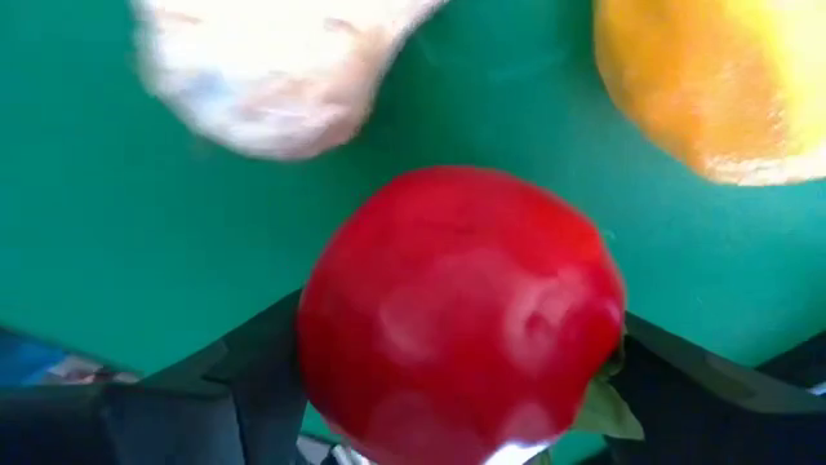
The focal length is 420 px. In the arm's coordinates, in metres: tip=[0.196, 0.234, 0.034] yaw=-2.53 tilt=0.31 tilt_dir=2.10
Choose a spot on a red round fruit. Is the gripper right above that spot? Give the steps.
Red round fruit: at (461, 308)
Where the gripper would land: (449, 231)
Gap right in the picture ~ -0.002 m
Gap up in the picture ~ 0.028 m, ignoring height (the point only appears below the landing spot because of the viewpoint)
Picture right, in the arm's axes = (cos(yaw), sin(yaw)) = (cos(-2.53), sin(-2.53)) = (-0.819, -0.574)
Picture up, in the arm's axes = (-sin(yaw), cos(yaw)) = (0.574, -0.819)
Move = gap right * picture right + gap up * picture up = -0.002 * (-0.819, -0.574) + 0.028 * (0.574, -0.819) = (0.018, -0.022) m
Goal = tip + move = (0.196, 0.234) + (0.018, -0.022) = (0.214, 0.212) m
Distance to move = sqrt(0.018**2 + (-0.022)**2) = 0.028 m
Lined up (within 0.02 m)? 0.028 >= 0.02, so no
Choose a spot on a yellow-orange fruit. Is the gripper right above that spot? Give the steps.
Yellow-orange fruit: at (710, 78)
Where the gripper would land: (449, 231)
Gap right in the picture ~ 0.038 m
Gap up in the picture ~ 0.060 m
Picture right, in the arm's axes = (cos(yaw), sin(yaw)) = (cos(-2.53), sin(-2.53)) = (-0.819, -0.574)
Picture up, in the arm's axes = (-sin(yaw), cos(yaw)) = (0.574, -0.819)
Move = gap right * picture right + gap up * picture up = 0.038 * (-0.819, -0.574) + 0.060 * (0.574, -0.819) = (0.003, -0.071) m
Goal = tip + move = (0.196, 0.234) + (0.003, -0.071) = (0.199, 0.163) m
Distance to move = sqrt(0.003**2 + (-0.071)**2) = 0.071 m
Lined up (within 0.02 m)? 0.071 >= 0.02, so no
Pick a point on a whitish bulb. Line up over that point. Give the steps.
Whitish bulb: at (265, 70)
Where the gripper would land: (449, 231)
Gap right in the picture ~ -0.036 m
Gap up in the picture ~ 0.060 m
Picture right, in the arm's axes = (cos(yaw), sin(yaw)) = (cos(-2.53), sin(-2.53)) = (-0.819, -0.574)
Picture up, in the arm's axes = (-sin(yaw), cos(yaw)) = (0.574, -0.819)
Move = gap right * picture right + gap up * picture up = -0.036 * (-0.819, -0.574) + 0.060 * (0.574, -0.819) = (0.064, -0.028) m
Goal = tip + move = (0.196, 0.234) + (0.064, -0.028) = (0.260, 0.206) m
Distance to move = sqrt(0.064**2 + (-0.028)**2) = 0.070 m
Already lined up (within 0.02 m)? 0.070 >= 0.02, so no
